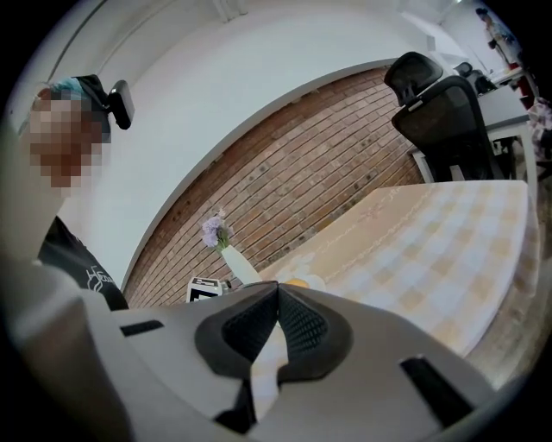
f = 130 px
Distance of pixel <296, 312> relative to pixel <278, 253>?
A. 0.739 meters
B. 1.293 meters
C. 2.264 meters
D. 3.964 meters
A
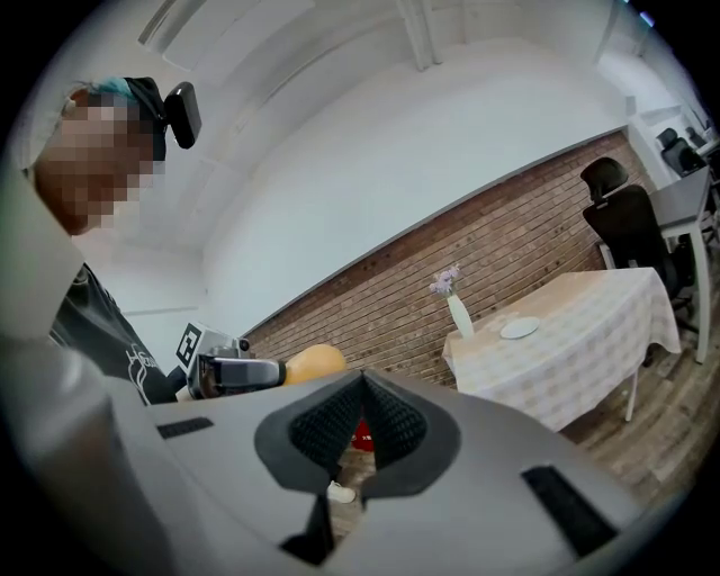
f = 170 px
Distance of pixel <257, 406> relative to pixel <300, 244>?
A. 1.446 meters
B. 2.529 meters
A
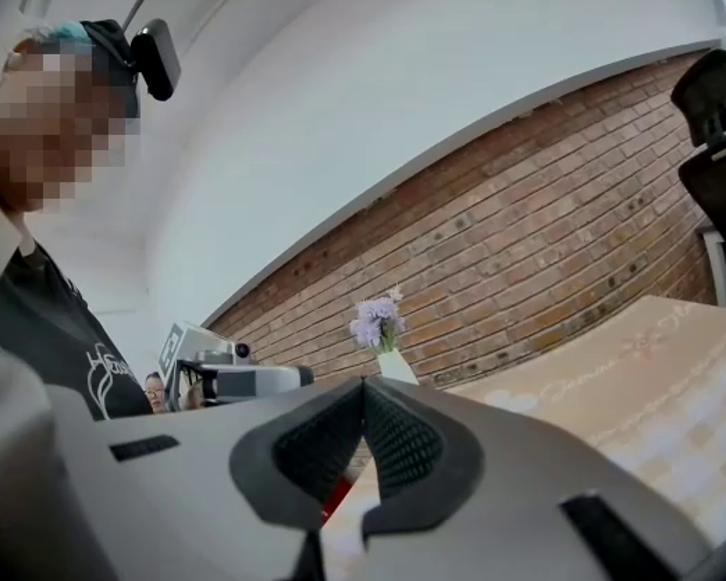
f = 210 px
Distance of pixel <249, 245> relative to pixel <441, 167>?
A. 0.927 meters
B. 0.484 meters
A
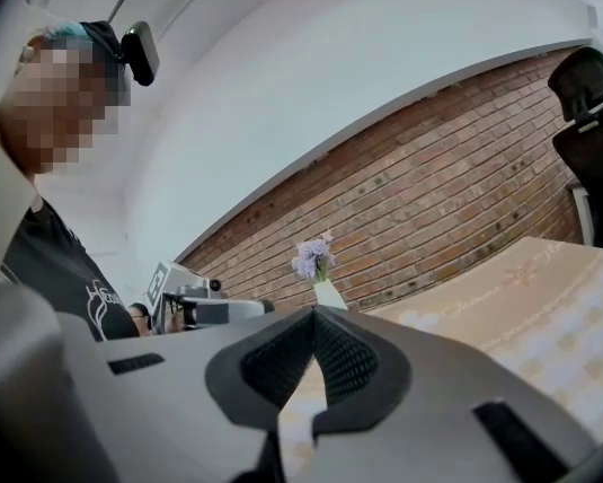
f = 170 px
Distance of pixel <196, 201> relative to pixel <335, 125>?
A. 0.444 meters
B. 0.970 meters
B
